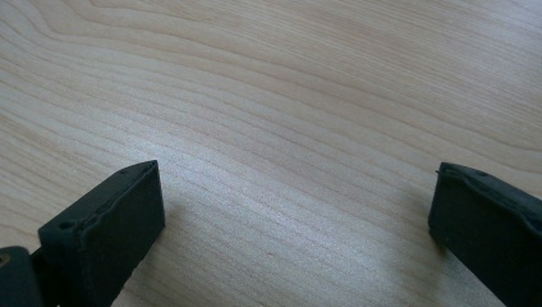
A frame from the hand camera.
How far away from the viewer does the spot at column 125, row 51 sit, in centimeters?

about 14.1 cm

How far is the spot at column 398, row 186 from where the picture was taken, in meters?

about 0.109 m

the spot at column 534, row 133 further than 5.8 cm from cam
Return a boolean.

true

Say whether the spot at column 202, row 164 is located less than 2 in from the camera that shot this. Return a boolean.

false

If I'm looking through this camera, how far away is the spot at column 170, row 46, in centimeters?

about 14.2 cm

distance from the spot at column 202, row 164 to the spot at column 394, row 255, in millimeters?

about 80 mm

